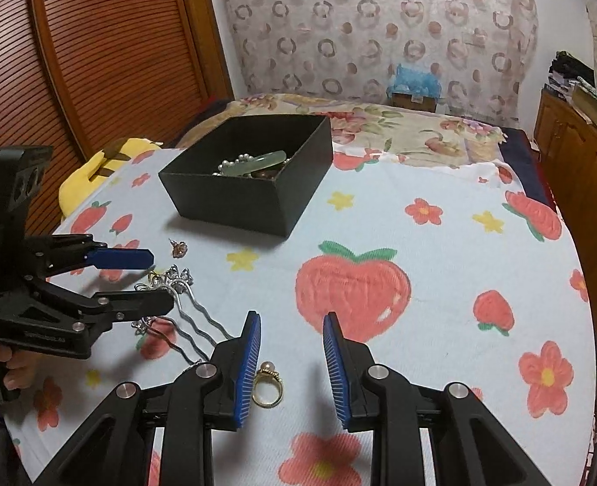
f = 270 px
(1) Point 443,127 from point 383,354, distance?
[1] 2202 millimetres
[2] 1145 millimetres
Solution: 2
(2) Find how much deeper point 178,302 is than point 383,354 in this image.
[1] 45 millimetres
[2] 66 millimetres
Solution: 1
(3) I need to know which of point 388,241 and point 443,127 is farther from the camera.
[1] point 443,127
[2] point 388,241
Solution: 1
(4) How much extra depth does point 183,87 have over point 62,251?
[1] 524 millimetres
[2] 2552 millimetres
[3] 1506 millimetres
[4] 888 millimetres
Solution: 4
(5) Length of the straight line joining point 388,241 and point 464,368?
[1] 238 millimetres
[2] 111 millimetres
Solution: 2
